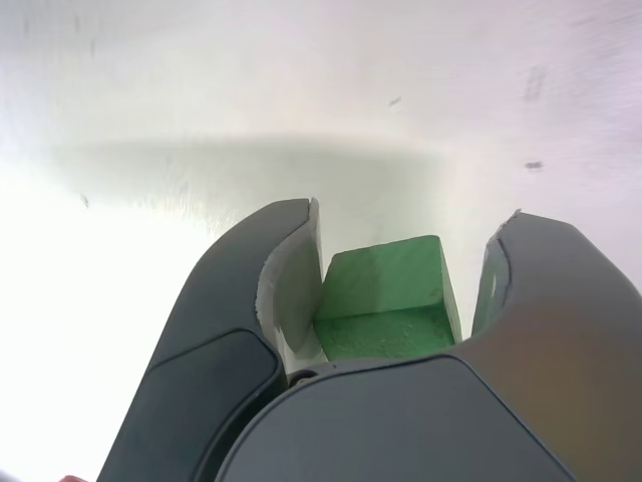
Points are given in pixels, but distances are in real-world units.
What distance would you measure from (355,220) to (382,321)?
0.090m

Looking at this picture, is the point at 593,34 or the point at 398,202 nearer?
the point at 593,34

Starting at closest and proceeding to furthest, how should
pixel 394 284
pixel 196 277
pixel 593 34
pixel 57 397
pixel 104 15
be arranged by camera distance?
pixel 196 277 < pixel 394 284 < pixel 593 34 < pixel 104 15 < pixel 57 397

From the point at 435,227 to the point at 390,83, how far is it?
0.067 metres

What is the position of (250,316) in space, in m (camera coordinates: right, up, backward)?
(-0.013, -0.015, -0.076)

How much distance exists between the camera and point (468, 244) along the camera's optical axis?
0.599 ft

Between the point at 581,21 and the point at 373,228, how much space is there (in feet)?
0.362

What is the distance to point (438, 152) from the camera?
6.57 inches

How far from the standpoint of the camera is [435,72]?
6.03 inches

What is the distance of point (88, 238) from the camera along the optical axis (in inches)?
9.23

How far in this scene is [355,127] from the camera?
0.557ft

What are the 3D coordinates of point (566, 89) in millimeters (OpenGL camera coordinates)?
(93, 57, -146)

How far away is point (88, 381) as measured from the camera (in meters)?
0.304

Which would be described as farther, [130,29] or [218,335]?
[130,29]

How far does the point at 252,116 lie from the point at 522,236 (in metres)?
0.131

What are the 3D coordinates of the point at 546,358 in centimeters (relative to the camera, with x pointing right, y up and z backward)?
(3.5, -1.8, -6.0)

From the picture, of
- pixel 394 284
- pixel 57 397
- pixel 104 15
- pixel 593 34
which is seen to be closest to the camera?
pixel 394 284

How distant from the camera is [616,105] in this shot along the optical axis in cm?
14.5

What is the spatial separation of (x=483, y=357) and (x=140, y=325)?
0.248m

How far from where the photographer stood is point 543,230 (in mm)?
86

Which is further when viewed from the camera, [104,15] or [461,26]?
[104,15]

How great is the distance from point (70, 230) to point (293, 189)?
14.6 centimetres

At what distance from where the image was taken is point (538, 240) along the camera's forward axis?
83mm
